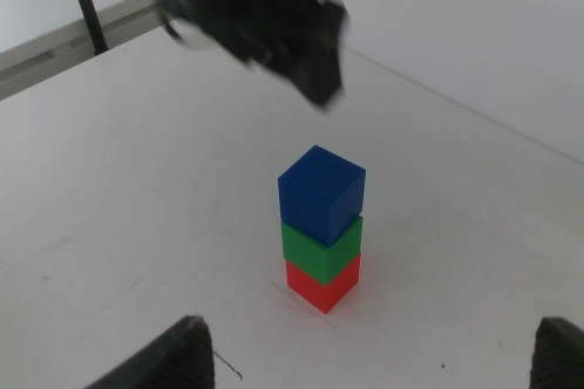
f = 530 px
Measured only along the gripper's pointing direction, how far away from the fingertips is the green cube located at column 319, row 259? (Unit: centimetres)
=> 30 centimetres
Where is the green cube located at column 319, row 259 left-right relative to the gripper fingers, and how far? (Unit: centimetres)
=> left by 3 centimetres
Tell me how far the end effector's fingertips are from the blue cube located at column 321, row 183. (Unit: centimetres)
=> 30 centimetres
